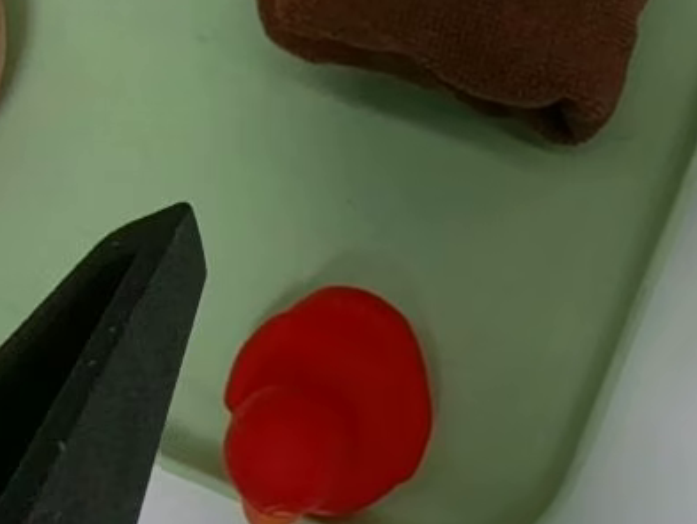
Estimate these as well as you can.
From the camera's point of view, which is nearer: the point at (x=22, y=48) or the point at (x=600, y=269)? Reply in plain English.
That's the point at (x=600, y=269).
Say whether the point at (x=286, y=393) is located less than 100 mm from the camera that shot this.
no
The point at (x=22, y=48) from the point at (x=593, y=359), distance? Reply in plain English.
160 mm
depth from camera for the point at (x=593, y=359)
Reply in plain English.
257 mm.
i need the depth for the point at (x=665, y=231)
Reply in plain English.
It's 252 mm away.
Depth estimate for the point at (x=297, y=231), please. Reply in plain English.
Somewhere near 279 mm.
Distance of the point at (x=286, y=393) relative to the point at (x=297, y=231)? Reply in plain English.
I'd say 49 mm.
